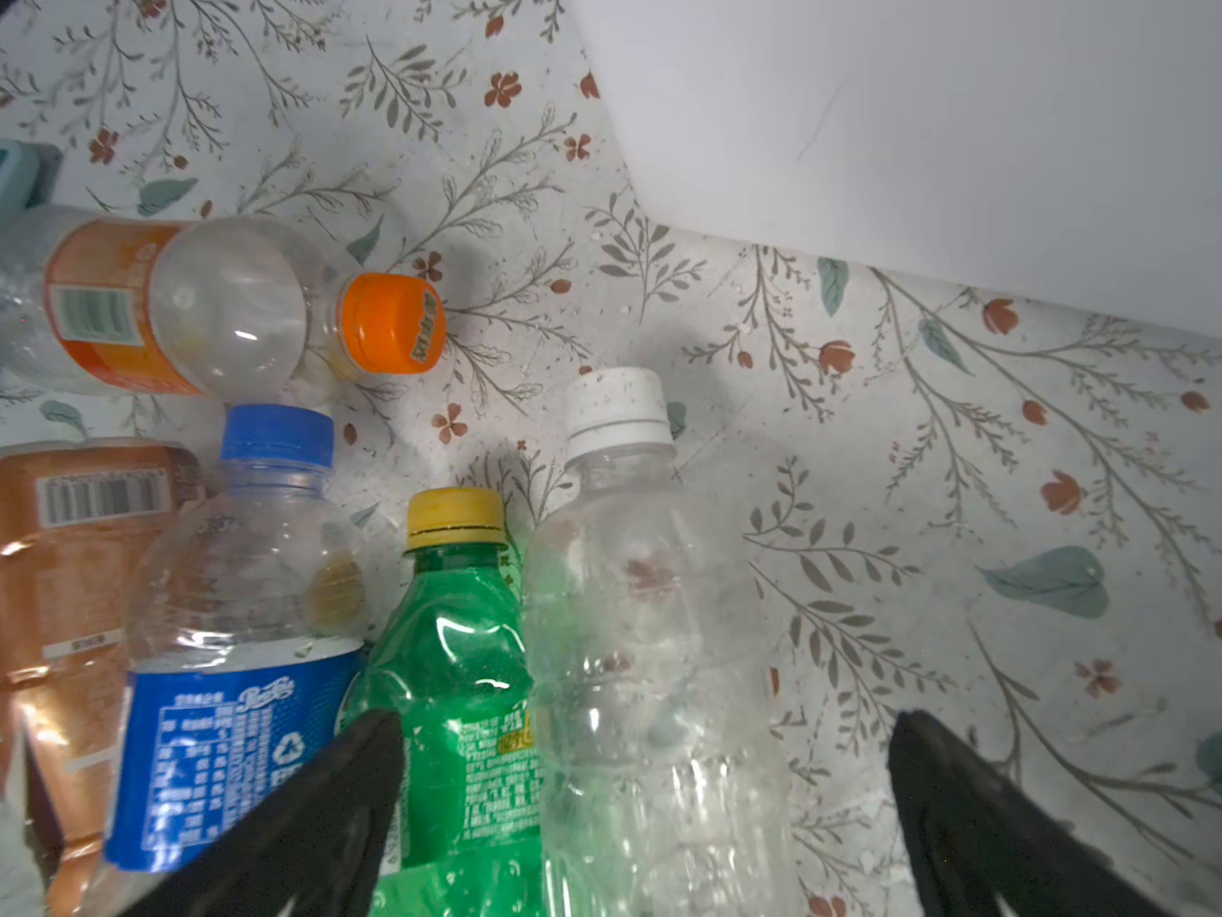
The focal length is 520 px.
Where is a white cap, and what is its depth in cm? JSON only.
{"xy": [615, 399], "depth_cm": 14.1}
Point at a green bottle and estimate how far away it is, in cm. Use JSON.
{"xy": [445, 664], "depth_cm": 15.2}
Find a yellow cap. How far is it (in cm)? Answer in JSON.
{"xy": [451, 514], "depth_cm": 16.1}
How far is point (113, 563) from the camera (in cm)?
15.6
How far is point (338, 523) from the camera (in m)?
0.170
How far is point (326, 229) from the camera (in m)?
0.222
